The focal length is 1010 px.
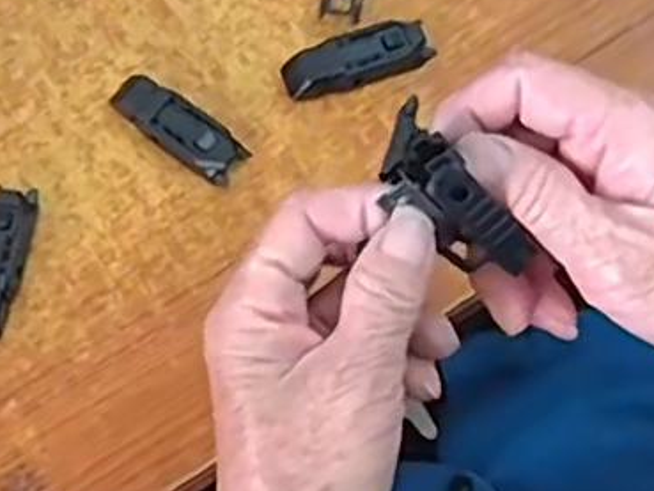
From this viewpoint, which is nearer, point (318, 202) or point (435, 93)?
point (318, 202)

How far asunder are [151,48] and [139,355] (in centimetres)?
14.5

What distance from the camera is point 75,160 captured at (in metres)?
0.444

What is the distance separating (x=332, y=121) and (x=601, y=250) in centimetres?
18.6

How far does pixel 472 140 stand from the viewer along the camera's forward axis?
0.308 metres

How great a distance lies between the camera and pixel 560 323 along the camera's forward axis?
329 millimetres

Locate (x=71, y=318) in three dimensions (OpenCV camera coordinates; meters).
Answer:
(-0.108, 0.031, 0.420)

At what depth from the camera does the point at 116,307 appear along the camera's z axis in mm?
422

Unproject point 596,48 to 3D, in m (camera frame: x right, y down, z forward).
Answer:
(0.122, -0.090, 0.470)

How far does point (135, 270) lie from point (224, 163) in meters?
0.060

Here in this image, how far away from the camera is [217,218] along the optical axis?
436mm

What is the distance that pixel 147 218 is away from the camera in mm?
436

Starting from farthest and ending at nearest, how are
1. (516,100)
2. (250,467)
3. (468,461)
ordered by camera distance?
(468,461) → (516,100) → (250,467)

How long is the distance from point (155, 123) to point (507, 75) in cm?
18.4

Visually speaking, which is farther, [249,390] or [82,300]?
[82,300]

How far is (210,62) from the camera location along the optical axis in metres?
0.462

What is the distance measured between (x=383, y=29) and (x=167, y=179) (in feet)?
0.388

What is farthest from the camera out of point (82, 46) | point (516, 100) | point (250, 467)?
point (82, 46)

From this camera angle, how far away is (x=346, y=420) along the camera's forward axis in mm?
272

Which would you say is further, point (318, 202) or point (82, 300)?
point (82, 300)

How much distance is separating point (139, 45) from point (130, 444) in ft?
0.603

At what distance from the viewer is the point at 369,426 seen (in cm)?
27.5

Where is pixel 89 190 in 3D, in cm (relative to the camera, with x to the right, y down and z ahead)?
(-10.5, -2.4, 43.9)
